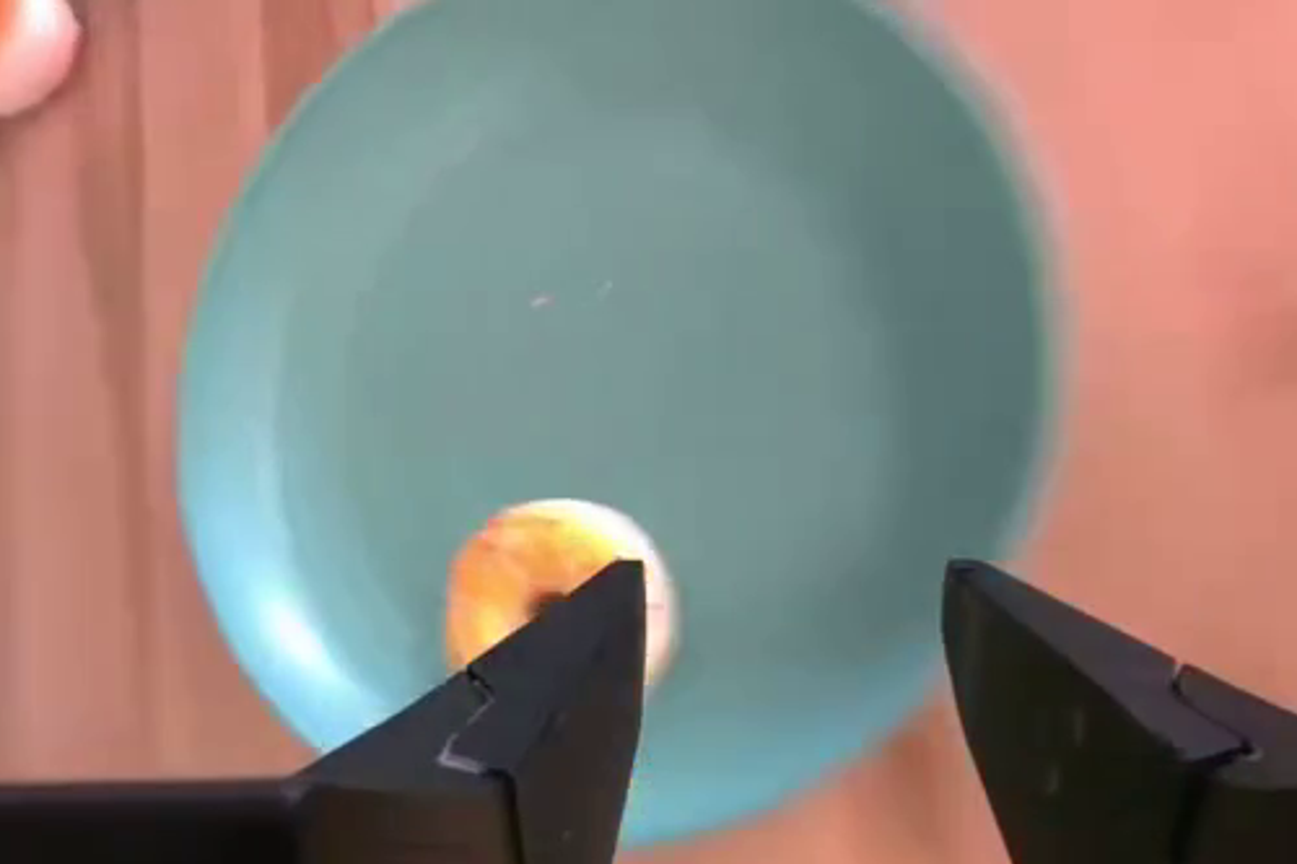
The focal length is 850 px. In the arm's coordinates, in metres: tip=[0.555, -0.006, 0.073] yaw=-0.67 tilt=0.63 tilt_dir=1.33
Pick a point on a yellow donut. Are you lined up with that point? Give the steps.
Yellow donut: at (548, 540)
Spot straight below the gripper: (877, 622)
Offset right in the image ≈ -0.065 m
Offset up in the image ≈ 0.016 m
Image right, in the arm's axes = (cos(yaw), sin(yaw)) = (cos(-0.67), sin(-0.67)) = (0.784, -0.621)
Image up, in the arm's axes = (-sin(yaw), cos(yaw)) = (0.621, 0.784)
Move = offset right × image right + offset up × image up = -0.065 × (0.784, -0.621) + 0.016 × (0.621, 0.784) = (-0.041, 0.053) m
New position = tip + move = (0.555, -0.006) + (-0.041, 0.053) = (0.514, 0.047) m
Distance to move = √((-0.041)² + 0.053²) = 0.067 m
Lined up (within 0.02 m)? 0.067 ≥ 0.02, so no
